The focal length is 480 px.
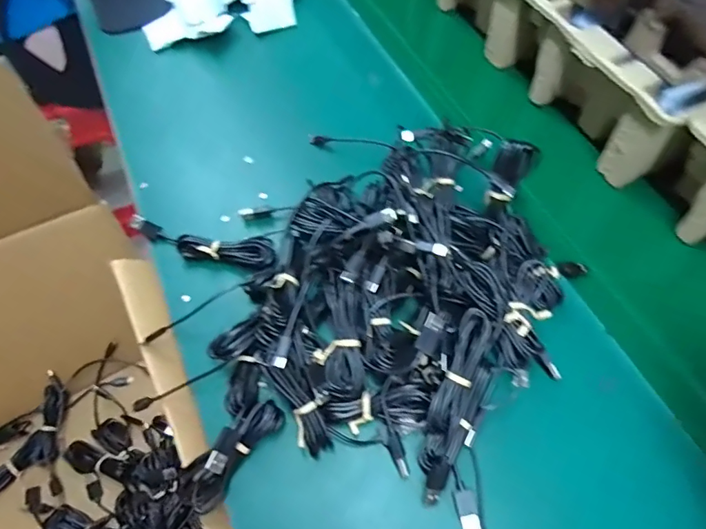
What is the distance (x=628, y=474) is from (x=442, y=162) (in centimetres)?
31.9

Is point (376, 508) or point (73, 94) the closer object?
point (376, 508)

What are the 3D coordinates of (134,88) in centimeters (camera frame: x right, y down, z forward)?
(-26.5, -21.4, 58.0)

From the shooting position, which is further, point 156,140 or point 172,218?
point 156,140

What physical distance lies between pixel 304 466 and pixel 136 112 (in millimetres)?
444

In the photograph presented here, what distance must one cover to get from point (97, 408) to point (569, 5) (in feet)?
2.392

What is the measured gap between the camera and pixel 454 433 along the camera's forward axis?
35.3 centimetres

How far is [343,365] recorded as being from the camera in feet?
1.212

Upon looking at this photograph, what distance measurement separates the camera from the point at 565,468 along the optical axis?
0.416 meters

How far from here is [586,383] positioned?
424mm

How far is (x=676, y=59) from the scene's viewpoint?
0.501 metres

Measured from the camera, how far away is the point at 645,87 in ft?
1.418

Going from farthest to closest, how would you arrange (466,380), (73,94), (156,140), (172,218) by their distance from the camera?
(73,94) > (156,140) > (172,218) > (466,380)

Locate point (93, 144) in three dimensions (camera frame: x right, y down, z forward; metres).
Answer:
(-0.525, -0.242, 0.965)

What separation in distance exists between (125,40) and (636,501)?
2.464 feet

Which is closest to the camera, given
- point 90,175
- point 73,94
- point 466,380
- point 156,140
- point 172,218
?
point 466,380

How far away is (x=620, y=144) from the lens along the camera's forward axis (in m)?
0.494

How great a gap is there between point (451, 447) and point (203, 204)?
1.106ft

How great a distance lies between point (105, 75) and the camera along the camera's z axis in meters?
0.597

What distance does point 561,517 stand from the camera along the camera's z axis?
40.3 centimetres

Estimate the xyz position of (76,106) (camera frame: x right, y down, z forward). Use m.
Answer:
(-0.530, -0.304, 0.915)

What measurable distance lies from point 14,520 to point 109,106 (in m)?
0.502

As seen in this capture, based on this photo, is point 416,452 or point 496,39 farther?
point 496,39
